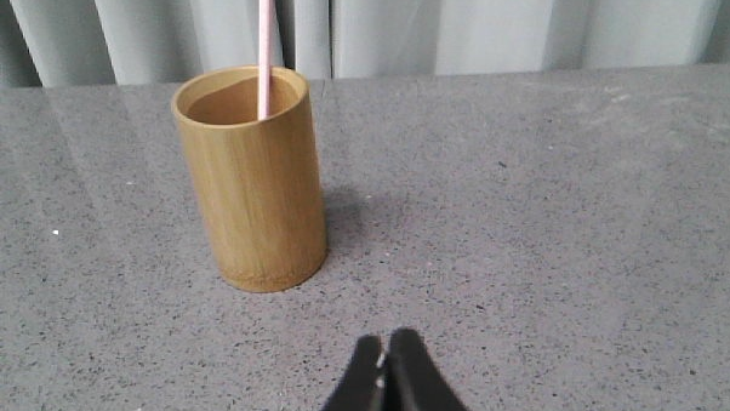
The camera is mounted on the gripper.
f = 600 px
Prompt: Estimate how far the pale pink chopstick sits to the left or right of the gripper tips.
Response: Left 8.2 cm

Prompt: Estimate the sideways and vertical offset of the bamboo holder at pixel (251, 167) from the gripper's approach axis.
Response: Left 8.0 cm; down 2.3 cm

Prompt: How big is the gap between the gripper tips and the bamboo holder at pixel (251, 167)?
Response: 24.2 cm

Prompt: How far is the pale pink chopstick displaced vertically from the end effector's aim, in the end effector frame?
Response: Up 4.0 cm

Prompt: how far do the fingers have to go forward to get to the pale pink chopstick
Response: 29.7 cm

